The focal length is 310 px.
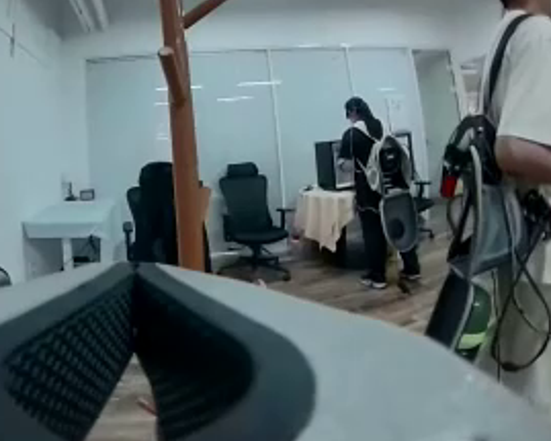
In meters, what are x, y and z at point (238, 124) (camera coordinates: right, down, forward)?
(-0.348, -0.983, 3.194)

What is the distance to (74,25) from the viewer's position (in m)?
2.258

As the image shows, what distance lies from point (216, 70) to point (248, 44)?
0.498 metres

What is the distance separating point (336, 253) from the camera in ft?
10.642

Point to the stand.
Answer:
[177, 76]

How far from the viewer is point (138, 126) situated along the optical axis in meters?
2.804

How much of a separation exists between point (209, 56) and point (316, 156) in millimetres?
1504

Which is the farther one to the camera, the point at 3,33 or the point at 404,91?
the point at 404,91

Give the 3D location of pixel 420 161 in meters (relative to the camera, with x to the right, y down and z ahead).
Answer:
(1.896, -0.651, 4.208)

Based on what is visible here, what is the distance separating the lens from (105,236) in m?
1.952

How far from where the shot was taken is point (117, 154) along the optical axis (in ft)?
9.154

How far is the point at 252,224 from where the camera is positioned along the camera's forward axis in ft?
10.264

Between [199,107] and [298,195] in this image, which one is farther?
[298,195]

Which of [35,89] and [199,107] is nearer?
[35,89]

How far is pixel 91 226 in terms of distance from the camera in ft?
6.103

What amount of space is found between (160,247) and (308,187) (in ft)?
5.947

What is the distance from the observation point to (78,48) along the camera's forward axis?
7.695 ft

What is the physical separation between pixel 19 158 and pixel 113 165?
49.49 inches
